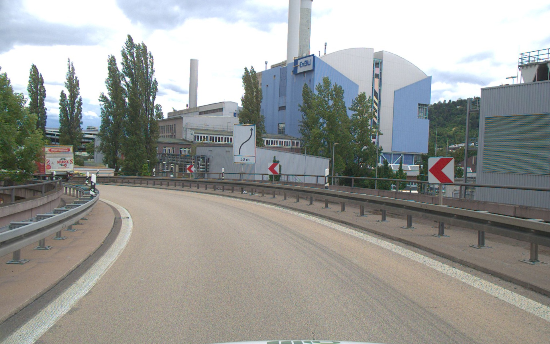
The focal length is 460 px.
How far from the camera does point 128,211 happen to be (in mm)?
17319

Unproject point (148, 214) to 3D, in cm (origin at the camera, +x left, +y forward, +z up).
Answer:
(458, 1620, -152)

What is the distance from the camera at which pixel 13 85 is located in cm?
1766

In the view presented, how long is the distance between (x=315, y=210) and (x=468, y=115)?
42838 millimetres

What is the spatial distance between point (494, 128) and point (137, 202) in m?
35.2

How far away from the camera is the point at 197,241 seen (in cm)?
1012

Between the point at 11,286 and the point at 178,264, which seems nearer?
the point at 11,286

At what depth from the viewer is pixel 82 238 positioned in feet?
33.5

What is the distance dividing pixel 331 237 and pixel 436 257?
114 inches

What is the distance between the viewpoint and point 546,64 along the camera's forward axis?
4111cm

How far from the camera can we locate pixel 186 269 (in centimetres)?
723

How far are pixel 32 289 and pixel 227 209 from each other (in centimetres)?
1110

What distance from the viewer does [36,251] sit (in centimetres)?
833

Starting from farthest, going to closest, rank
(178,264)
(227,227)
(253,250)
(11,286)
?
(227,227) → (253,250) → (178,264) → (11,286)

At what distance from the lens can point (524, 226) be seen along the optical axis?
22.0 feet

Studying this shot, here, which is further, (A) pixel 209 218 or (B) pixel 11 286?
(A) pixel 209 218

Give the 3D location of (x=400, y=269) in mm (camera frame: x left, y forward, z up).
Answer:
(-1784, 6848, -1418)

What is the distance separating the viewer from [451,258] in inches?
296

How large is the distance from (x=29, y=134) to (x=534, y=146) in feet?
128

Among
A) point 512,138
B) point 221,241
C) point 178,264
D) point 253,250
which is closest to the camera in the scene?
point 178,264

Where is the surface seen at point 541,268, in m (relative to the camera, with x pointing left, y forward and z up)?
(-3.58, 6.32, -1.30)

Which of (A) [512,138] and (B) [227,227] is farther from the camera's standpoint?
(A) [512,138]

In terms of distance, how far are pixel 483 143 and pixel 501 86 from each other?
5.43 meters
